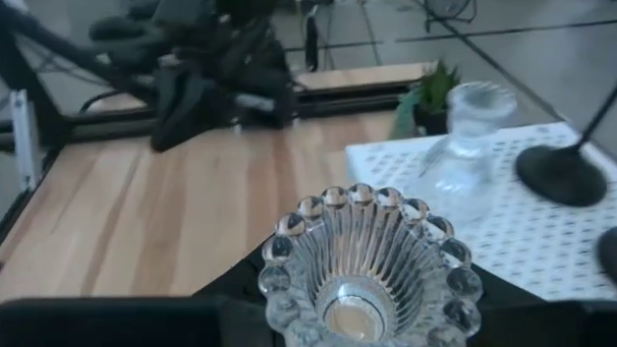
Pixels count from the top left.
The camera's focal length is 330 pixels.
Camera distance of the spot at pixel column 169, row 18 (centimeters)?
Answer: 30.6 centimeters
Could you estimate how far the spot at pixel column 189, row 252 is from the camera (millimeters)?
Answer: 416 millimeters
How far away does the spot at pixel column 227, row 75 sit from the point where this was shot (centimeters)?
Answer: 33.4 centimeters
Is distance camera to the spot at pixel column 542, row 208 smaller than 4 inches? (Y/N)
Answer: N
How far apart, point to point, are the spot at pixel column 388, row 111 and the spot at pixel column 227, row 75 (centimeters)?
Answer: 37.7 centimeters
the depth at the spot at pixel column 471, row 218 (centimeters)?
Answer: 24.9 centimeters
